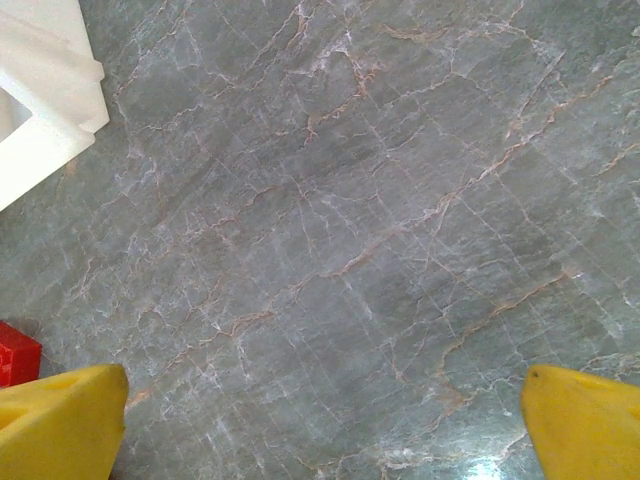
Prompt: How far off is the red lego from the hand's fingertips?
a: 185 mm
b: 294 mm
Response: b

